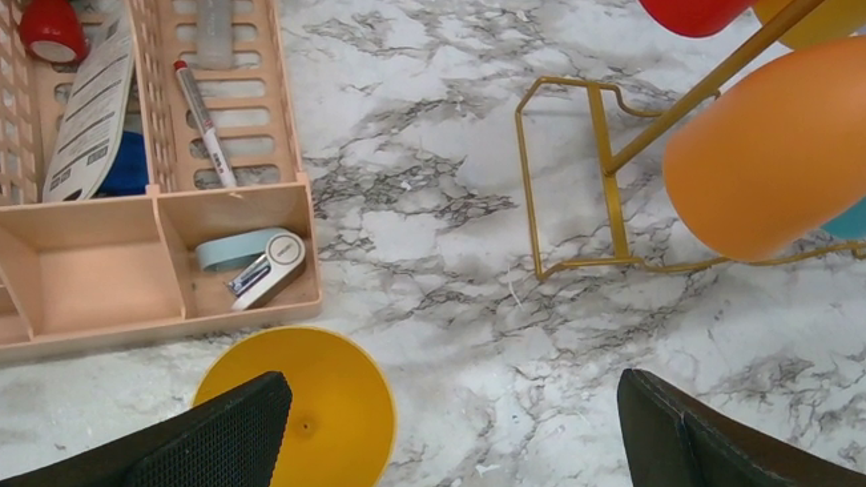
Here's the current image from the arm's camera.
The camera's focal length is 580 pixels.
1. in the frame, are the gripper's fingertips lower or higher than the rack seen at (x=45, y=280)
lower
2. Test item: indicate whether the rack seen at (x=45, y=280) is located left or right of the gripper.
left
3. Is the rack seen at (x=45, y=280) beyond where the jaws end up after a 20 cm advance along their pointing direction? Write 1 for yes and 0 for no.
0
